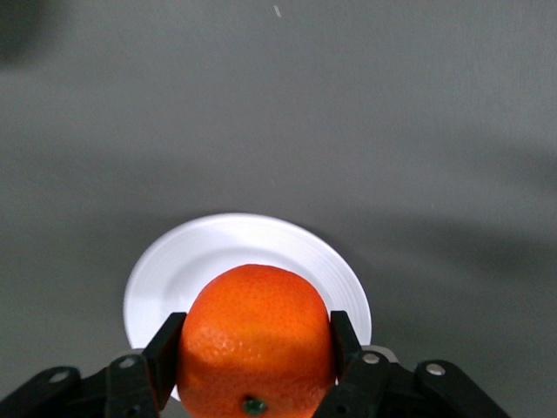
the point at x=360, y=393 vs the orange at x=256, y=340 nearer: The point at x=360, y=393.
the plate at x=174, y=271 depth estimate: 30.5 cm.
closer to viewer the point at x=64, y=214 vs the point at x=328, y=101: The point at x=328, y=101.
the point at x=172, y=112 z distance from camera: 28.0 cm.
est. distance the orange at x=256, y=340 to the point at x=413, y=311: 24.9 cm.
